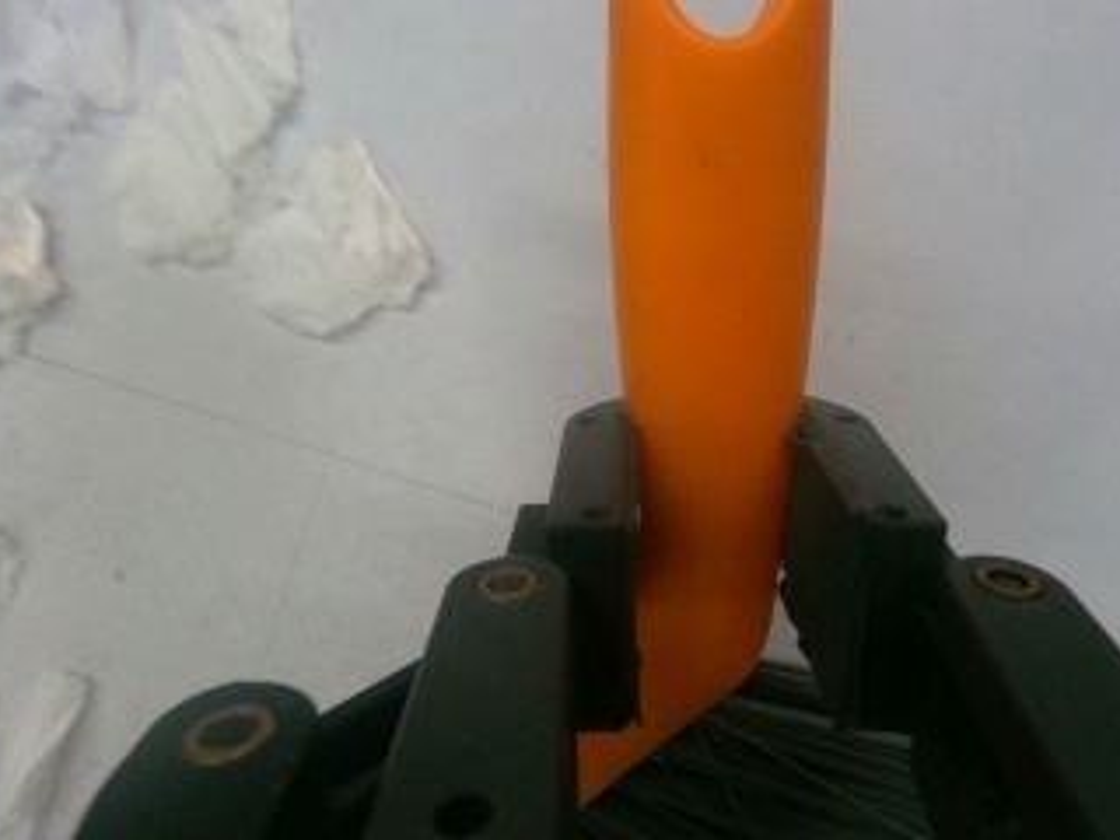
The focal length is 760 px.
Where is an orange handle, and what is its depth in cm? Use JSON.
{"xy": [719, 99], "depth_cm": 7.6}
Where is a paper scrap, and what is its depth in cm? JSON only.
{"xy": [337, 264], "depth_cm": 18.3}
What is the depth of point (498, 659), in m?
0.061
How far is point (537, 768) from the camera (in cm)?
5.0
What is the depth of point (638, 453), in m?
0.095
